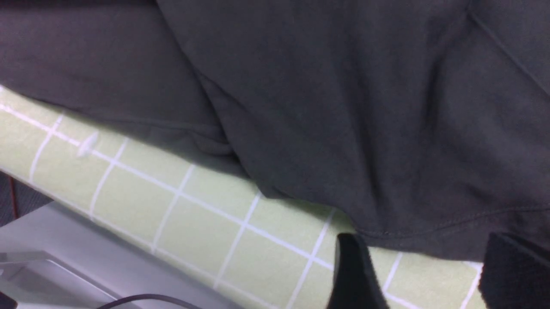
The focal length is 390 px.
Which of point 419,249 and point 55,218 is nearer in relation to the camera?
point 419,249

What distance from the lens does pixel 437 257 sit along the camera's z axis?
24.2 cm

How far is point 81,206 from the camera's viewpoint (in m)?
0.261

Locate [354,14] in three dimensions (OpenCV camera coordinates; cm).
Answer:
(4.6, -9.5, 25.4)

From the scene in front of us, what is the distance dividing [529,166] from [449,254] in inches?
2.84

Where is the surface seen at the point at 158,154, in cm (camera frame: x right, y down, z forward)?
(-8.3, -0.5, 26.2)

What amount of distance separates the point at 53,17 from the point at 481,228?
1.033ft

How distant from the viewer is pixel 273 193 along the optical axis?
0.250m

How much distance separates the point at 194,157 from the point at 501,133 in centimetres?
19.5

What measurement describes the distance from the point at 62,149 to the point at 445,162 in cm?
25.2

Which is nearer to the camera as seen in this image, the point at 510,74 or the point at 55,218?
the point at 510,74

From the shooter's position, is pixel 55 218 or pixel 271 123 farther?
pixel 55 218

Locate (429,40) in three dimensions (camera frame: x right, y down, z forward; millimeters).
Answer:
(94, -77, 249)

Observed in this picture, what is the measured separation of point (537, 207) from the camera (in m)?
0.237

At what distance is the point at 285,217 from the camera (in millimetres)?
254

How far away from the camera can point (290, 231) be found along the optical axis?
253mm

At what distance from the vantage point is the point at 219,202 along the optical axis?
0.844 feet

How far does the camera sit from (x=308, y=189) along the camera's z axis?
24.3 centimetres

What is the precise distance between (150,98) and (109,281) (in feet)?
1.026

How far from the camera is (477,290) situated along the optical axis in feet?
0.797
